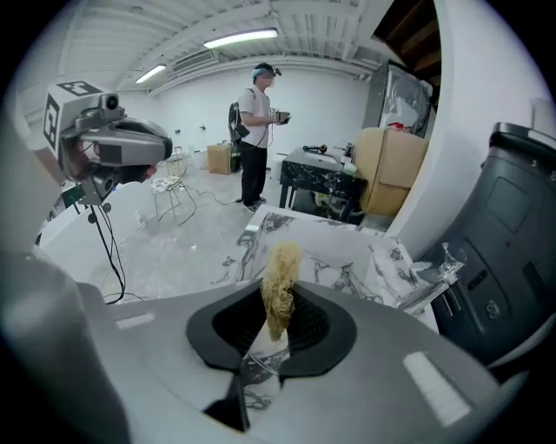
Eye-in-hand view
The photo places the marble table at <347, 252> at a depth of 0.388 m.
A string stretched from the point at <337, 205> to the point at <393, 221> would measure 0.712 m.
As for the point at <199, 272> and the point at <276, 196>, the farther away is the point at <276, 196>.
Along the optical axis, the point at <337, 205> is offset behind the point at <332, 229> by 0.961 m.
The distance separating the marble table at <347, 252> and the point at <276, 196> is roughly 1.997 m.
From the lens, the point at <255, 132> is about 1.173 m away.
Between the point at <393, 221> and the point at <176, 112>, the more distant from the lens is the point at <176, 112>.
